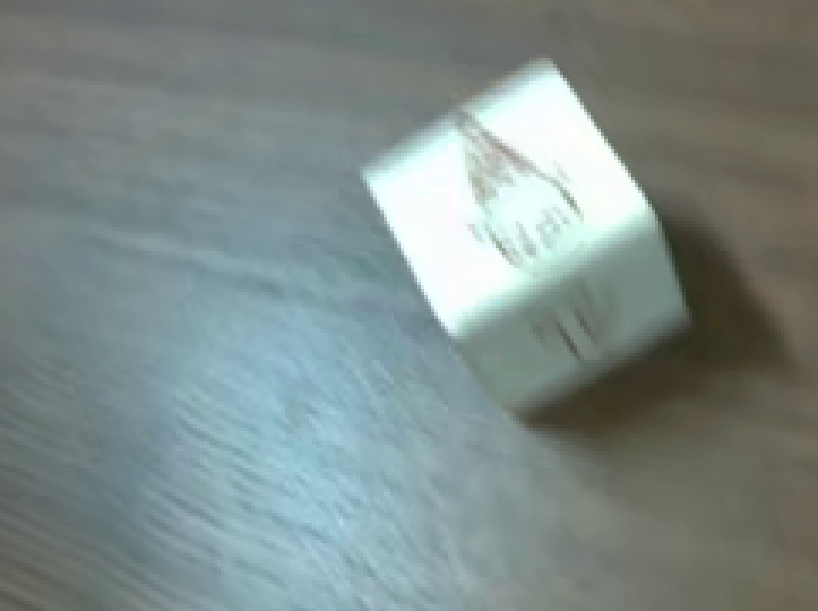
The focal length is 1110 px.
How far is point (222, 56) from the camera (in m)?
0.21
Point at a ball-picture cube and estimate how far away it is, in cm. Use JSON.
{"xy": [507, 191], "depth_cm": 14.3}
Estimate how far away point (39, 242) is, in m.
0.21
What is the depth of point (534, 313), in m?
0.14
